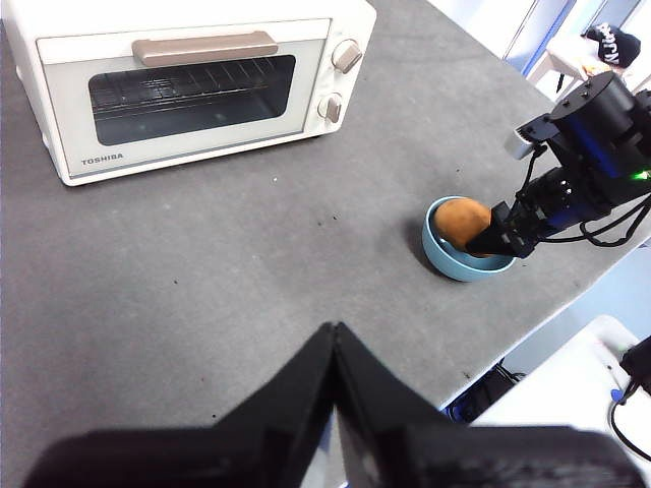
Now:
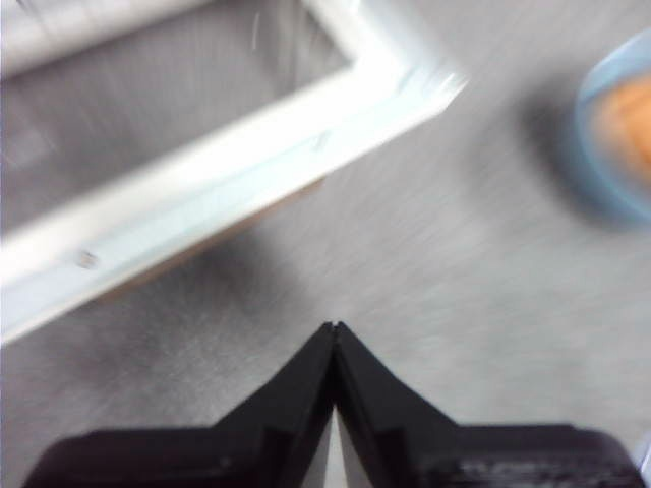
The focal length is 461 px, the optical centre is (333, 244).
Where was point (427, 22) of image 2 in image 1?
[359, 180]
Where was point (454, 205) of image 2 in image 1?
[365, 264]
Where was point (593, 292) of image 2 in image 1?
[434, 313]
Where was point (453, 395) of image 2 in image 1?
hidden
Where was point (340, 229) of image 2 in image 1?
[306, 268]
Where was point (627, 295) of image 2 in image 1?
[452, 317]
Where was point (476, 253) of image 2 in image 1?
[375, 288]
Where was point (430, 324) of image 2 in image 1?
[348, 317]
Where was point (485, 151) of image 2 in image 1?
[384, 242]
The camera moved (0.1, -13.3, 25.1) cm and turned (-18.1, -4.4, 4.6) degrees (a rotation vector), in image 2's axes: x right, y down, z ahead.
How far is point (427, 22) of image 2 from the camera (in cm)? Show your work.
Same point in image 1: (359, 180)
Lens distortion: small
Corrected for the turn = (359, 180) rotated by (18.1, 4.4, -4.6) degrees = (387, 14)
Disparity in x = 387 − 427 = -40 px
Pixels from centre = 387 − 333 = 54 px
Depth = (focal length × move right − pixels from centre × move ahead) / disparity = (461 × 0.1 − 54 × 25.1) / (-40) = (46.1 − 1355.4) / (-40) = -1309.3 / (-40) = 32.7 cm
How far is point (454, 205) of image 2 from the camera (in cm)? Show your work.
Same point in image 1: (365, 264)
Lens distortion: small
Corrected for the turn = (365, 264) rotated by (18.1, 4.4, -4.6) degrees = (399, 110)
Disparity in y = 110 − 205 = -95 px
Pixels from centre = 110 − 244 = -134 px
Depth = (focal length × move down − pixels from centre × move ahead) / disparity = (461 × (-13.3) − (-134) × 25.1) / (-95) = (-6131.3 − (-3363.4)) / (-95) = -2767.9 / (-95) = 29.1 cm
